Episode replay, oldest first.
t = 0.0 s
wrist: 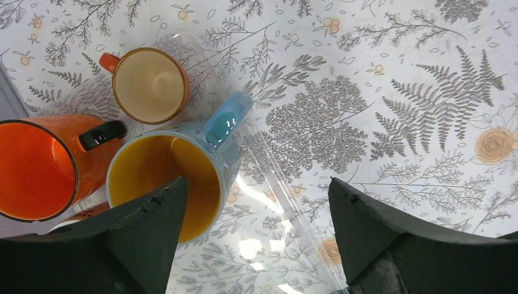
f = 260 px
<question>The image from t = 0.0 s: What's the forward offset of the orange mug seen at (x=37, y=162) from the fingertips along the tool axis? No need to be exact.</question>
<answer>approx. 8 cm</answer>
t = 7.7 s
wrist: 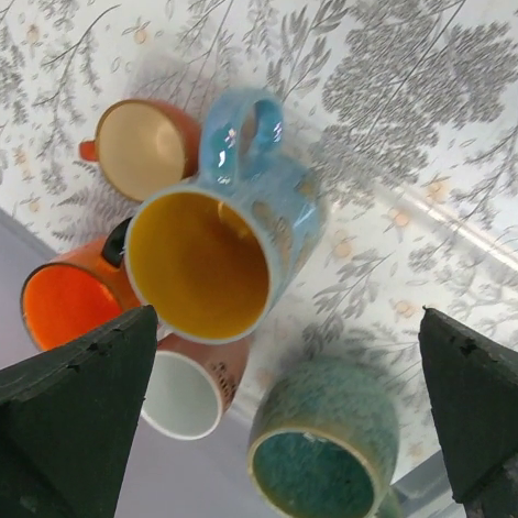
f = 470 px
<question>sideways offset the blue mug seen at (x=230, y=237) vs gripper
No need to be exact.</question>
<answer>left by 4 cm</answer>
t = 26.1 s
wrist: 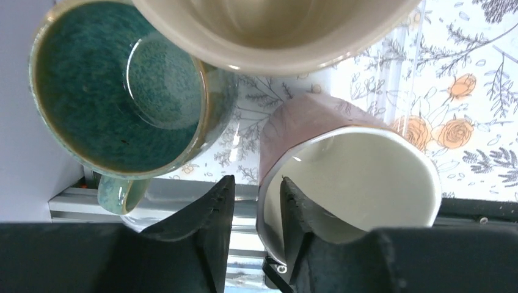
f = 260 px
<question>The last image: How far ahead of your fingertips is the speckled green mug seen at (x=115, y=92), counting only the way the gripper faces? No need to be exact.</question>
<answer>approx. 8 cm</answer>
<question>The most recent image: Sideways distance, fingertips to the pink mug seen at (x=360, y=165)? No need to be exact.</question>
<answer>right by 7 cm</answer>
